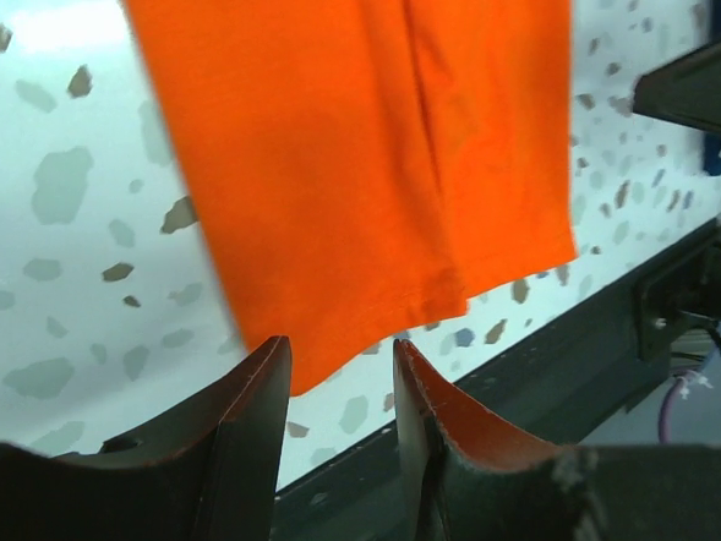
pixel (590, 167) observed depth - 30.3 centimetres
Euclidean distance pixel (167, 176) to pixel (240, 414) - 11.7 centimetres
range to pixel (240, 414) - 8.7 centimetres
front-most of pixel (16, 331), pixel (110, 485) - pixel (110, 485)
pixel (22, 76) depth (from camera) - 14.7 centimetres
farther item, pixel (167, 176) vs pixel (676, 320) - pixel (676, 320)
